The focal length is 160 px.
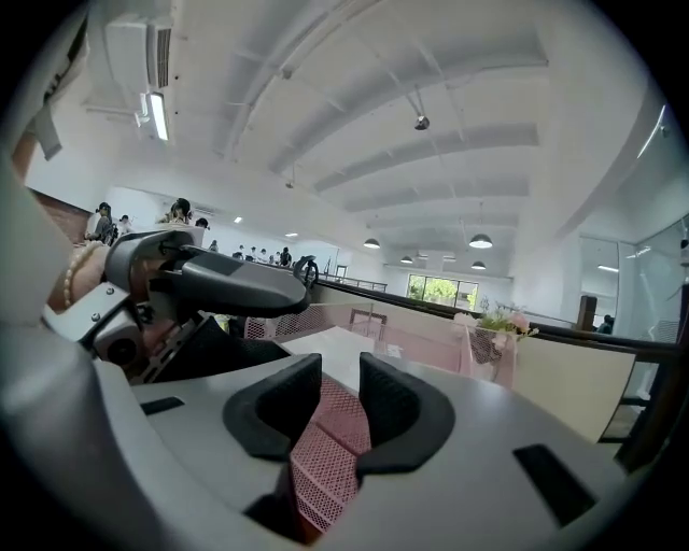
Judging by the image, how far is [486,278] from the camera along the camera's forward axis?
455.7 cm

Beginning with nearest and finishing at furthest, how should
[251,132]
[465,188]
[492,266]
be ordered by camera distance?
[251,132] → [465,188] → [492,266]

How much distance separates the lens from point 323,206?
5.189m

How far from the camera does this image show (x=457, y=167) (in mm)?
2635

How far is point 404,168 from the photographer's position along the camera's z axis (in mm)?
3229

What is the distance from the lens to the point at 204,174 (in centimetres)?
309.9

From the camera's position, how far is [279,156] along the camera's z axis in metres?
3.354

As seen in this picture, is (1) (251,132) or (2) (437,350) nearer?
(2) (437,350)

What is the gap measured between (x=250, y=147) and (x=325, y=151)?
70.31 inches

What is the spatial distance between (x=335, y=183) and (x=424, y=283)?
4906mm

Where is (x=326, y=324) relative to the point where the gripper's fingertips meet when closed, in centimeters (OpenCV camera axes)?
(-2.1, 4.3, 18.3)

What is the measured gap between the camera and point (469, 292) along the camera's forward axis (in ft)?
16.252

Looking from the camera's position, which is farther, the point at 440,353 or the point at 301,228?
the point at 301,228

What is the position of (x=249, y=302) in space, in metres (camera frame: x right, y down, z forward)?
(-0.044, 0.015, 0.071)

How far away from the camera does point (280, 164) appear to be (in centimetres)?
362.2

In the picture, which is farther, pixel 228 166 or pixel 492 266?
pixel 492 266

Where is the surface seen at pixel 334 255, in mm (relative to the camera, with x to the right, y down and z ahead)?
(-271, -595, 5689)

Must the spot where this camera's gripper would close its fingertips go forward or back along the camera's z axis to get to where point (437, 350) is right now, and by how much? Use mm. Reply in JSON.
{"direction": "forward", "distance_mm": 194}

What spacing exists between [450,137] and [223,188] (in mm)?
5315

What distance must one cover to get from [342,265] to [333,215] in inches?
70.19

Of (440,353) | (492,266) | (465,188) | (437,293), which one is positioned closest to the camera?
(440,353)

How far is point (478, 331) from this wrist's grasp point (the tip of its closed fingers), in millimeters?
383

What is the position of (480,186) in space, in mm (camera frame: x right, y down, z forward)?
(3196, -1977, 2804)

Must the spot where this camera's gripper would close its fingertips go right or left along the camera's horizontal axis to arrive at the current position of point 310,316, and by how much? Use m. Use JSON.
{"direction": "left", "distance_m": 0.044}

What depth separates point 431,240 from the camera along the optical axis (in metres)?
5.654

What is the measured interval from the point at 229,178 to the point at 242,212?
1.023m

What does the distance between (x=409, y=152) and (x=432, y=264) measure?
4.315 meters
